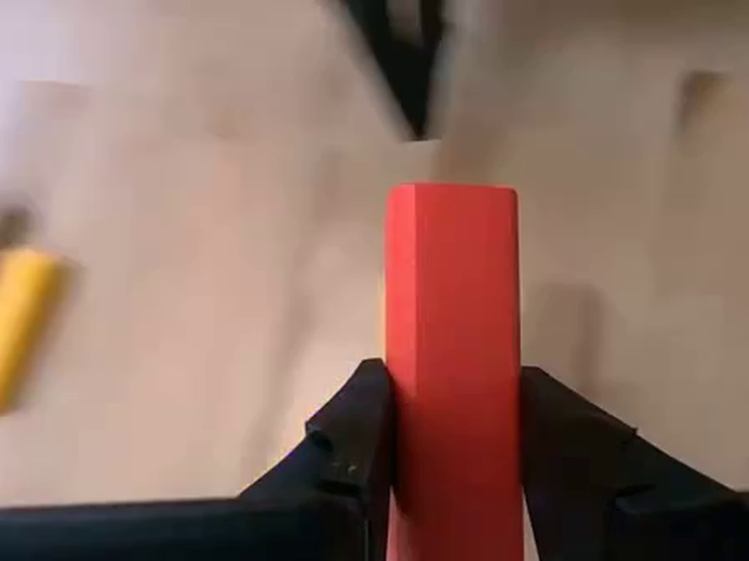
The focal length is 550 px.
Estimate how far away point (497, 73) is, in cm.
24.8
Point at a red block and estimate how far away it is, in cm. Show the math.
Location: (455, 555)
Edge pixels: (395, 395), (518, 394)
Size in pixels = √((518 - 395)² + (395 - 394)²) = 123 px
Physical size ≈ 2.2 cm
Distance from the camera = focal length × physical size / size in pixels = 550 × 2.2 / 123 = 9.8 cm
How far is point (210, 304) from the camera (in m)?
0.25
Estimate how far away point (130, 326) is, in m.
0.26
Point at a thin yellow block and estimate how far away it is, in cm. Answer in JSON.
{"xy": [7, 316], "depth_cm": 25.4}
